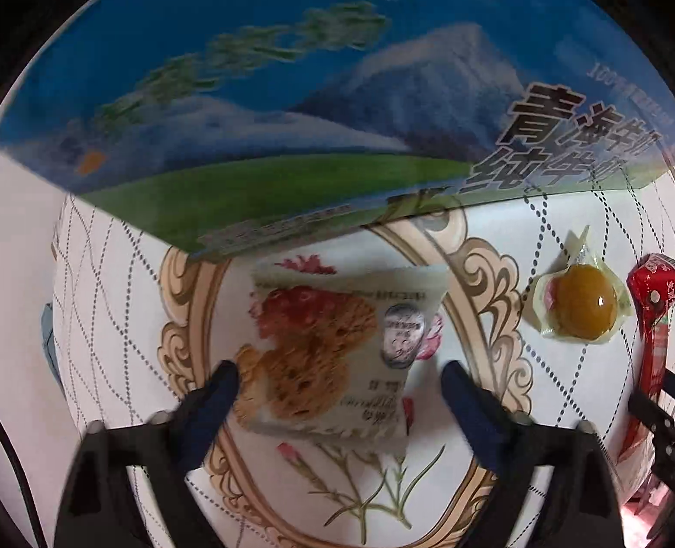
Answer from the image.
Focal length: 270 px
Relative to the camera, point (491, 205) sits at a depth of 10.8 centimetres.
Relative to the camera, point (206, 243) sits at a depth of 9.1 centimetres.
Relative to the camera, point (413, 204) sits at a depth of 9.9 centimetres.
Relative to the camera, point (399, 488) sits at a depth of 10.9 centimetres.
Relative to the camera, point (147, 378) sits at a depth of 12.9 centimetres.
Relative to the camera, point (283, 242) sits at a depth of 11.1 centimetres.
